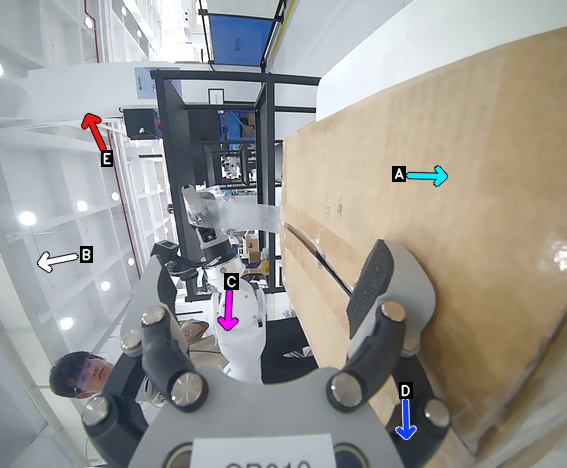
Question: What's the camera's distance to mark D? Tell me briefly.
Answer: 61 millimeters.

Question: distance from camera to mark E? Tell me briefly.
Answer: 2733 millimeters from the camera.

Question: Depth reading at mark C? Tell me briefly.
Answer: I'd say 419 millimeters.

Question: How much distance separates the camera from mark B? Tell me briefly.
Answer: 2887 millimeters, roughly.

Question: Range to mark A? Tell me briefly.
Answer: The camera is 81 millimeters from mark A.

